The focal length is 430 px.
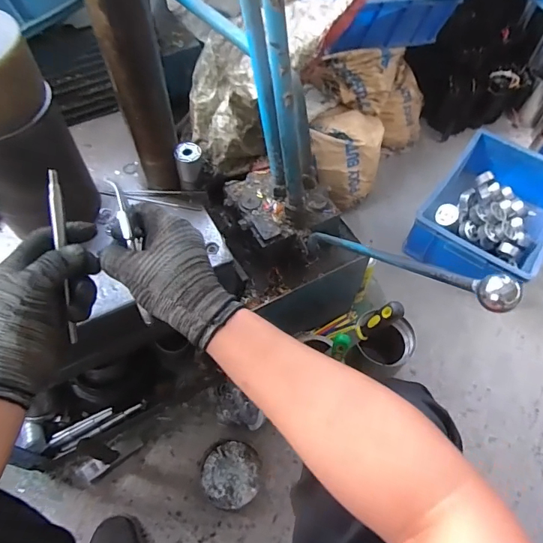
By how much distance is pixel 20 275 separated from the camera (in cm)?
35.9

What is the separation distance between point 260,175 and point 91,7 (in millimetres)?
411

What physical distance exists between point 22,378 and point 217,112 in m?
0.577

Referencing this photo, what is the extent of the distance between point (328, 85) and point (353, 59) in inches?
3.32

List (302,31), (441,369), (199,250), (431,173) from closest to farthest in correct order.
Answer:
(199,250) < (302,31) < (441,369) < (431,173)

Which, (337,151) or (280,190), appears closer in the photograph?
(280,190)

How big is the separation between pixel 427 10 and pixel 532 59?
470 millimetres

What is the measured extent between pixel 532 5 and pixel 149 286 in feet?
4.895

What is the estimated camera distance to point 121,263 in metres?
0.377

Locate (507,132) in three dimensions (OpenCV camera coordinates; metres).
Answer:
(0.777, -0.458, 1.404)

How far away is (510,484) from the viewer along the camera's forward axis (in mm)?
857

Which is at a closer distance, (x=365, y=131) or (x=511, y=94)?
(x=365, y=131)

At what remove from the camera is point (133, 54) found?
0.480 metres

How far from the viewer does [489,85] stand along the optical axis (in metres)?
1.290

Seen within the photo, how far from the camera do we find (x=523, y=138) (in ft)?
4.507

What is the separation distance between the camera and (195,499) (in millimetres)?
825

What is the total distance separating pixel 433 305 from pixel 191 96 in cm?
71.5

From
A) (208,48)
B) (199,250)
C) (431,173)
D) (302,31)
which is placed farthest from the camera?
(431,173)

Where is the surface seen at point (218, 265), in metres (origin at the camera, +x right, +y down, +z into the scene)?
(-0.074, -0.008, 0.594)

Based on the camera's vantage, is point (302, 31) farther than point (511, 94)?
No

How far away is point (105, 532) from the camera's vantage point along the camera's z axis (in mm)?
776

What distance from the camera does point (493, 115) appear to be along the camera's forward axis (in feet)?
4.505

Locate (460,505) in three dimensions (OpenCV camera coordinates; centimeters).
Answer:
(12.9, 16.0, 29.1)
